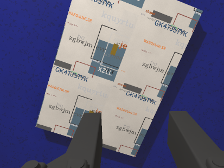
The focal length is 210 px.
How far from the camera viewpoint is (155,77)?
27.7cm

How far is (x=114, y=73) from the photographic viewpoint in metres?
0.275

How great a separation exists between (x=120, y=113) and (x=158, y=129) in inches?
2.90

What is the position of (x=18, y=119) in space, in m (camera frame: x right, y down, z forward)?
(-0.142, 0.055, 0.320)

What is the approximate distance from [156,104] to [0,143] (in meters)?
0.250

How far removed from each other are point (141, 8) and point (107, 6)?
0.042 metres

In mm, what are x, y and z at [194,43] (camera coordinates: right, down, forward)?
(113, -56, 281)

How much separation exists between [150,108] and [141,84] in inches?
1.52

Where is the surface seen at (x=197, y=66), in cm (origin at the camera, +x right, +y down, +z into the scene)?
(12.1, -2.5, 29.2)

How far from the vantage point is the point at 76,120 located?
0.298 meters

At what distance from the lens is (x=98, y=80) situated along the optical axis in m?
0.279

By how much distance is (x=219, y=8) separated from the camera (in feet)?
0.875

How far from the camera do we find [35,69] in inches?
11.59

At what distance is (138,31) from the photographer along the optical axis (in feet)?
0.844

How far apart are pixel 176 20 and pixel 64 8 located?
145 mm

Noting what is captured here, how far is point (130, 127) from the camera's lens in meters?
0.302

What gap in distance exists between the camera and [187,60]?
0.950ft
